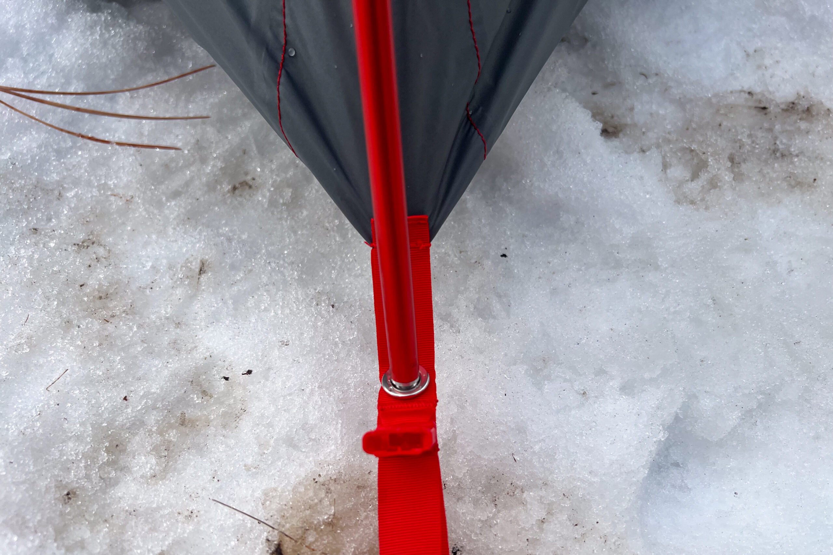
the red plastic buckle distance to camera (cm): 25
